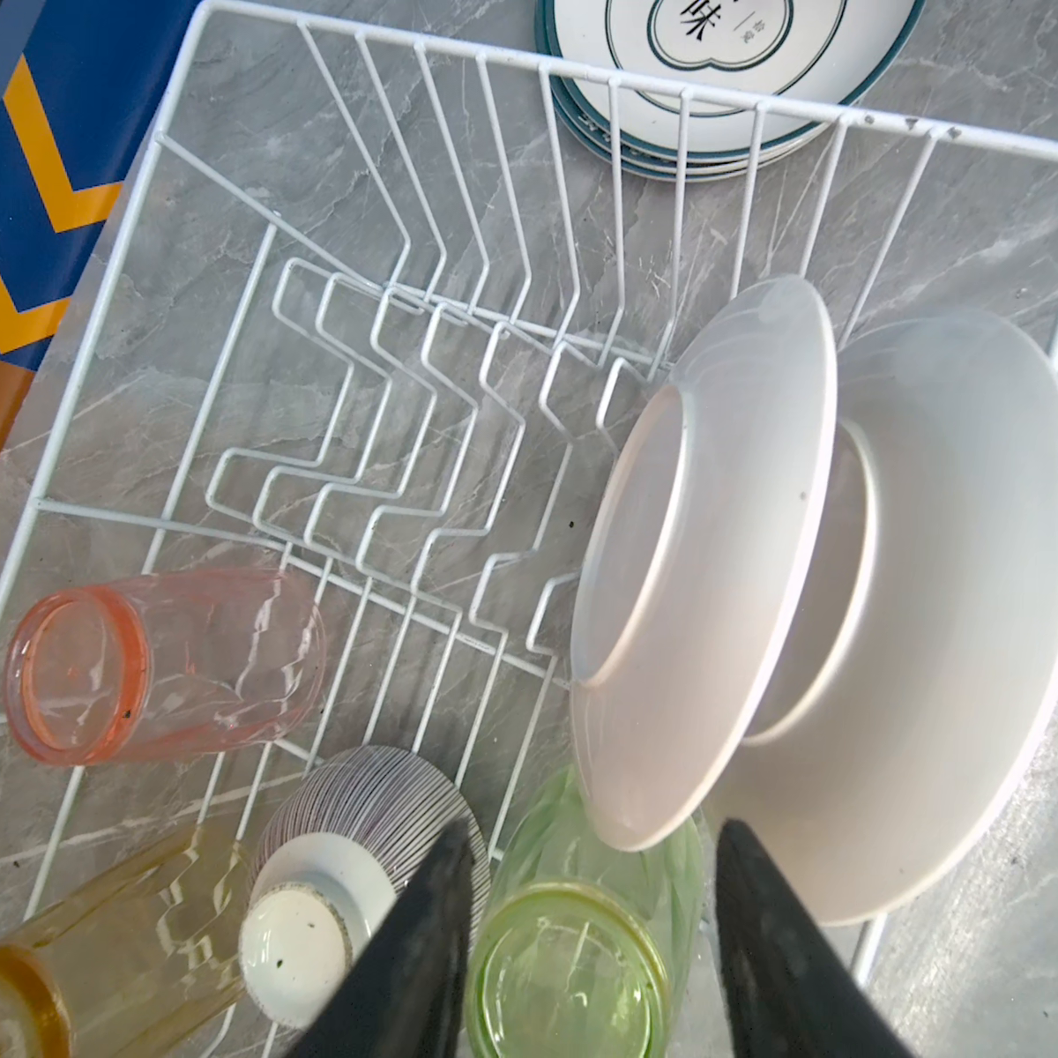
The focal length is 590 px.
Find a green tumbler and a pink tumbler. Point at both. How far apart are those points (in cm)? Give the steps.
Green tumbler: pixel (568, 971), depth ~ 17.4 cm
Pink tumbler: pixel (166, 666), depth ~ 22.5 cm
Offset in the image plane ~ 17.1 cm
Depth offset = 22.5 - 17.4 = 5.1 cm
Straight-line distance = sqrt(offset in the image plane**2 + depth offset**2) = sqrt(17.1**2 + 5.1**2) = 17.8 cm
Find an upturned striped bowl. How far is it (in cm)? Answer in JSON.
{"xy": [355, 824], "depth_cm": 24.3}
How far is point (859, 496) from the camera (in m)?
0.16
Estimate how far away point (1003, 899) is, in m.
0.25
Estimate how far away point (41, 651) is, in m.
0.22
